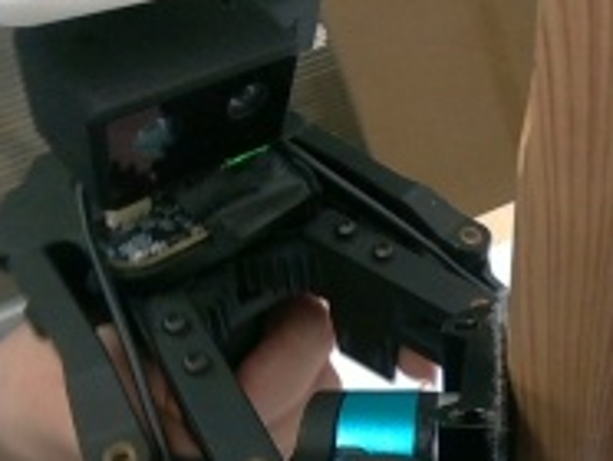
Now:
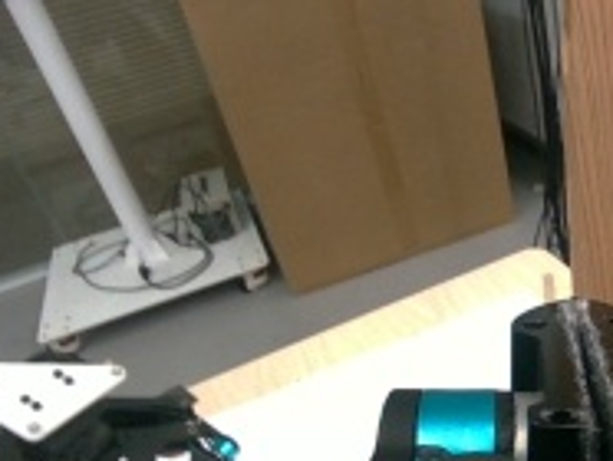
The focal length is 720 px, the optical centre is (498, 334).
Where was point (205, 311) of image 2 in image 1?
hidden
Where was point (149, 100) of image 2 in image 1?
hidden
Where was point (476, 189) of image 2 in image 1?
hidden
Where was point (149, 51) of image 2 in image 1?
hidden
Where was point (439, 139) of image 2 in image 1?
hidden
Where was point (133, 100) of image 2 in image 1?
hidden
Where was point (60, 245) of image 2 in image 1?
hidden
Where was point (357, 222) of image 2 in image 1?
[481, 182]
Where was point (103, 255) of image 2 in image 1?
hidden
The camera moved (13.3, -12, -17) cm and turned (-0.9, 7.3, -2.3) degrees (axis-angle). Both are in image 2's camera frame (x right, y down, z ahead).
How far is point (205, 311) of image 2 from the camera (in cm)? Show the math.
Same point in image 1: hidden, so can't triangulate
Estimated depth ≈ 214.3 cm
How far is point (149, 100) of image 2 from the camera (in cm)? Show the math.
Same point in image 1: hidden, so can't triangulate
Estimated depth ≈ 234.5 cm
